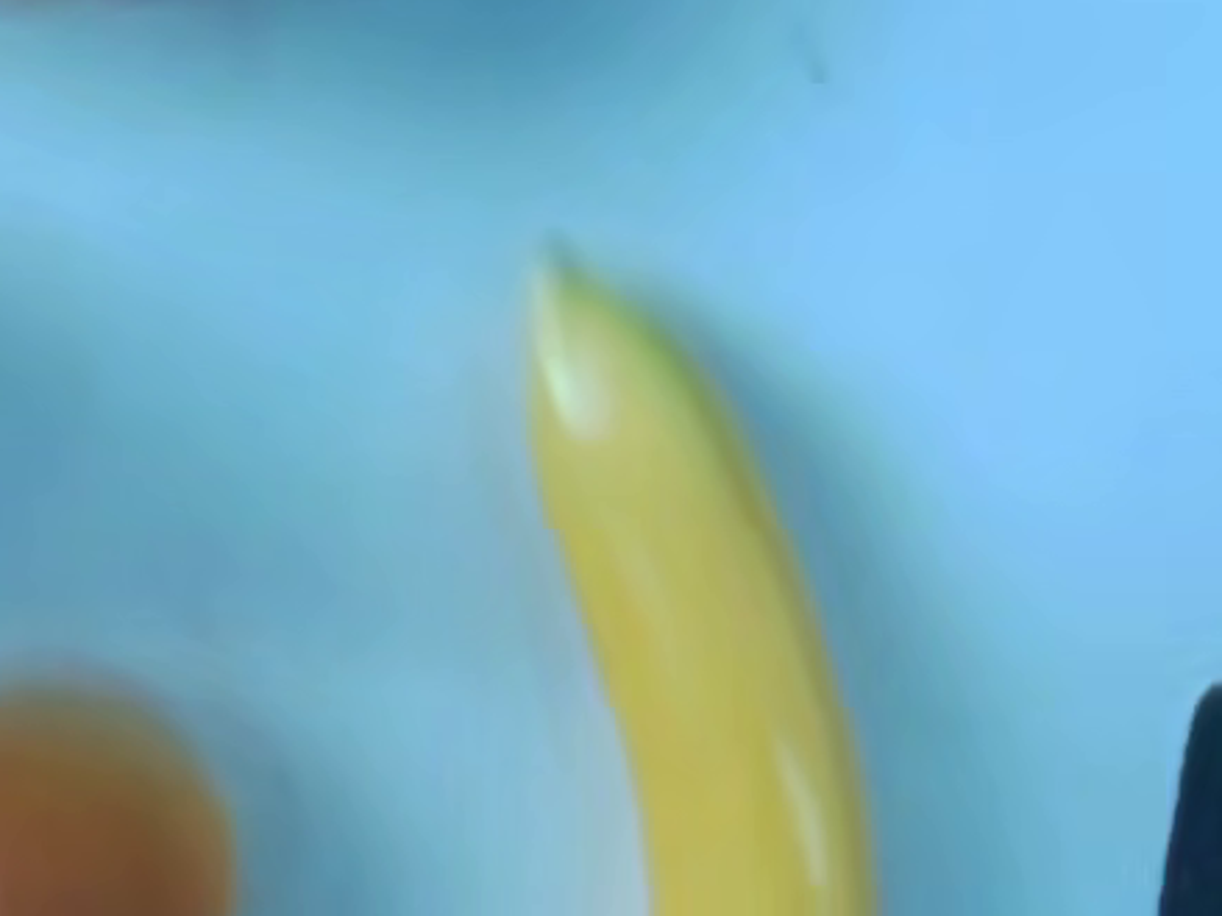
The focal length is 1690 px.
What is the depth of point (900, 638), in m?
0.311
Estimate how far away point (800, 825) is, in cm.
27.9
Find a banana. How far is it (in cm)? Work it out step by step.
Location: (686, 572)
Opposite edges: (594, 646), (805, 597)
Apparent size = sqrt((805 - 594)^2 + (646 - 597)^2) = 217 px
Real size: about 3.8 cm
Depth = focal length * real size / apparent size = 1690 * 3.8 / 217 = 29.6 cm
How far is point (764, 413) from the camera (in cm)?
30.4
